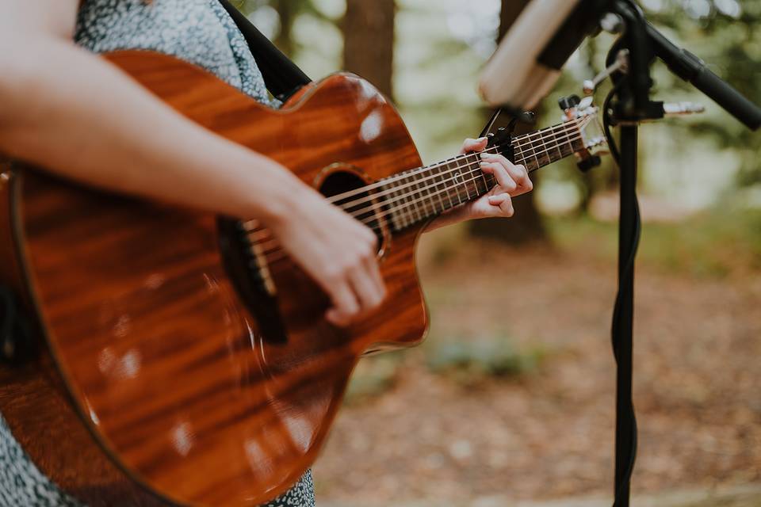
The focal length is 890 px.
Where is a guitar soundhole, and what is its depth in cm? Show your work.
Position in the image: (357, 201)
Endpoints: (330, 172), (387, 238)
Size in pixels = sqrt((387 - 330)**2 + (238 - 172)**2) = 87 px
Real size ~ 9.8 cm
Depth = focal length * real size / size in pixels = 890 * 9.8 / 87 = 100.3 cm
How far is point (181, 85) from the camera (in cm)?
86.4
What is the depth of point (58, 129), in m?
0.743
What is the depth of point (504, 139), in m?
1.147
